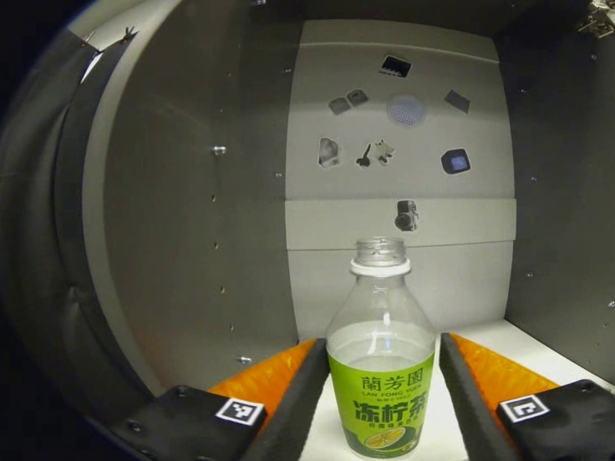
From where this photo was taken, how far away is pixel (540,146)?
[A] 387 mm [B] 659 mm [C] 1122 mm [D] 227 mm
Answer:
D
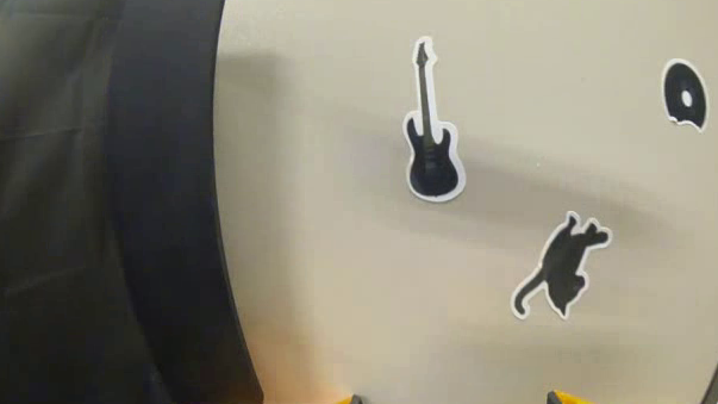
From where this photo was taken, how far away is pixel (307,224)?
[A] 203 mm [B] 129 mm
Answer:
B
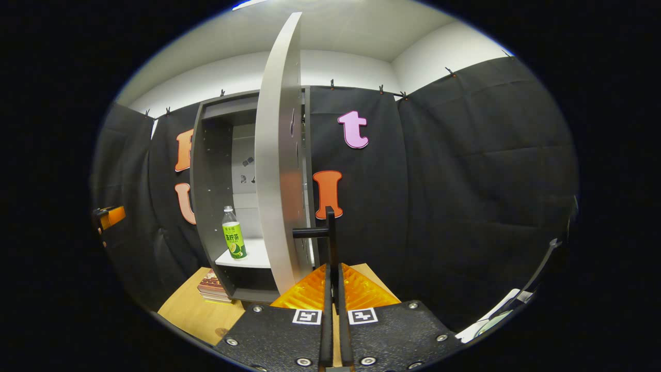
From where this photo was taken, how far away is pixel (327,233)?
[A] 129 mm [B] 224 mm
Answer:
A
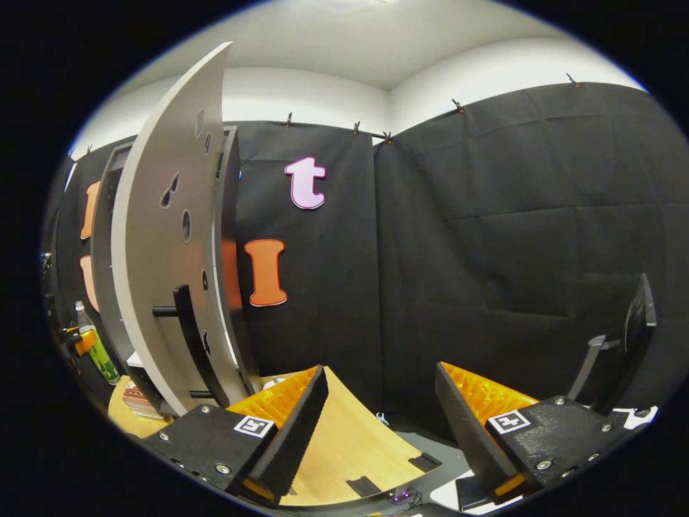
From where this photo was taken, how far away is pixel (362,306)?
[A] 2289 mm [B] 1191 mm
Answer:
B
